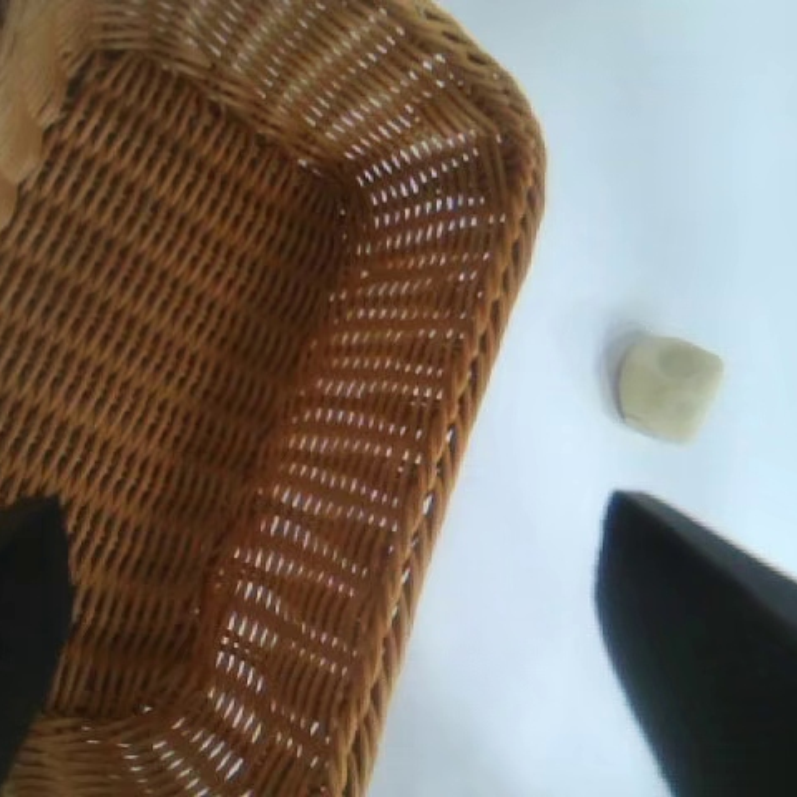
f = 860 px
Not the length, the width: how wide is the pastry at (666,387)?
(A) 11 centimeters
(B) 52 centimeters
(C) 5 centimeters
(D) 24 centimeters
(C) 5 centimeters
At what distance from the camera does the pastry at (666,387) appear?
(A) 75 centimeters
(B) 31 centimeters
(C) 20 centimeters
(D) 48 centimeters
(D) 48 centimeters
